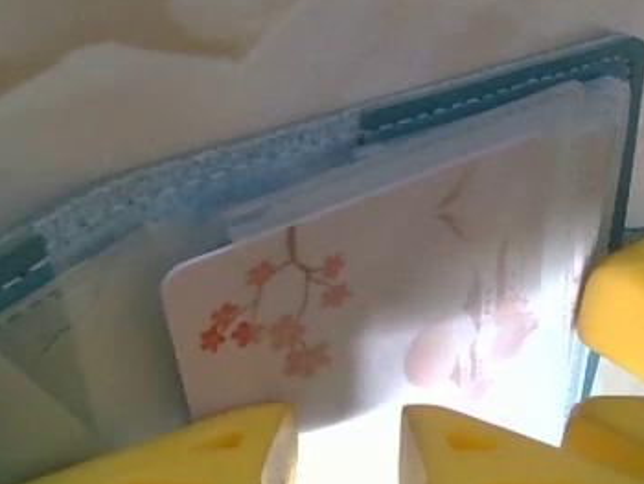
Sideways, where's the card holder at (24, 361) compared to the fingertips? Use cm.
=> left 3.4 centimetres
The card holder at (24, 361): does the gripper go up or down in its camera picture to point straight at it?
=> up
